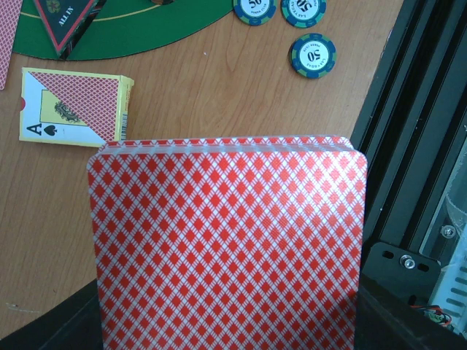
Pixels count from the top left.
To place the yellow card box at 76,109 at the blue chip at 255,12, would a person move it down or up in the picture?

up

Going by the photo, to move the yellow card box at 76,109 to where the blue chip is, would you go right or left?

right

The yellow card box at 76,109 wider than 10 cm? (Y/N)

N

